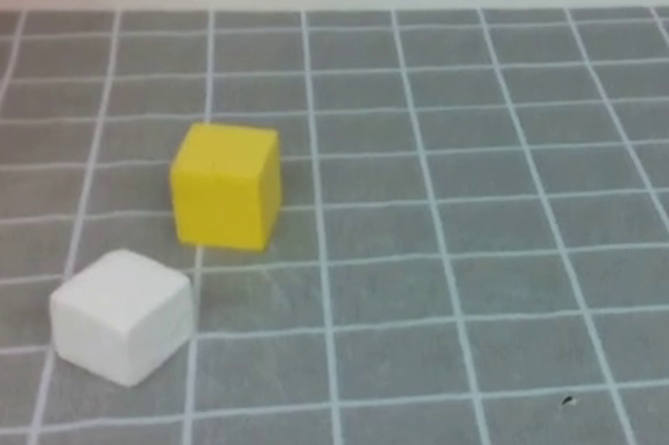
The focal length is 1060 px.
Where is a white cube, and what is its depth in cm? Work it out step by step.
Pixel: (123, 314)
Edge pixels: (59, 287), (183, 344)
Apparent size = √((183 − 59)² + (344 − 287)²) = 136 px
Physical size ≈ 5.0 cm
Depth = focal length × physical size ÷ apparent size = 1060 × 5.0 ÷ 136 = 39.0 cm
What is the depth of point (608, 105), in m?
0.57
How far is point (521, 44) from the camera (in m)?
0.62
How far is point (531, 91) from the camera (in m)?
0.58
